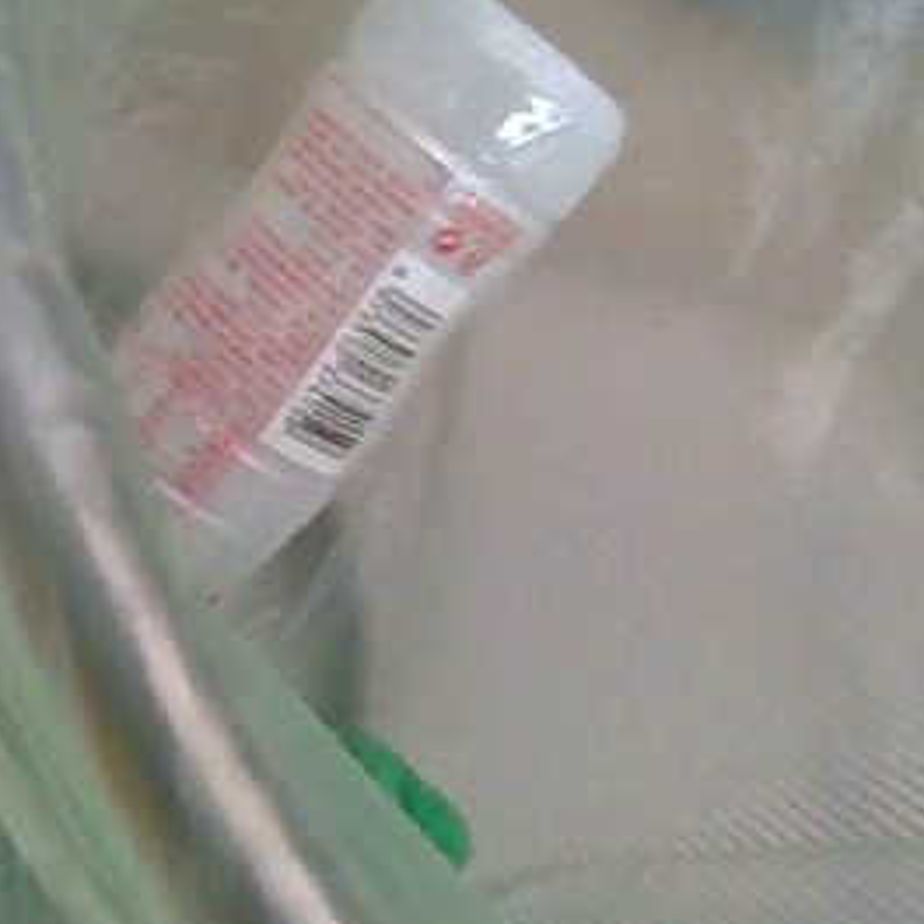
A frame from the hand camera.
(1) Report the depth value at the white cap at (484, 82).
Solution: 241 millimetres.
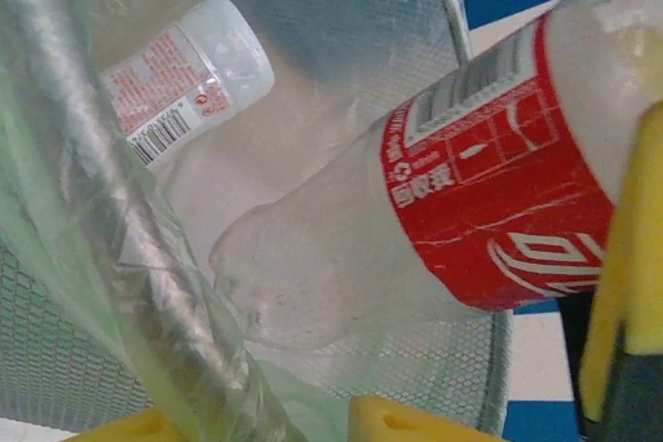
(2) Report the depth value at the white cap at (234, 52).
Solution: 234 millimetres.
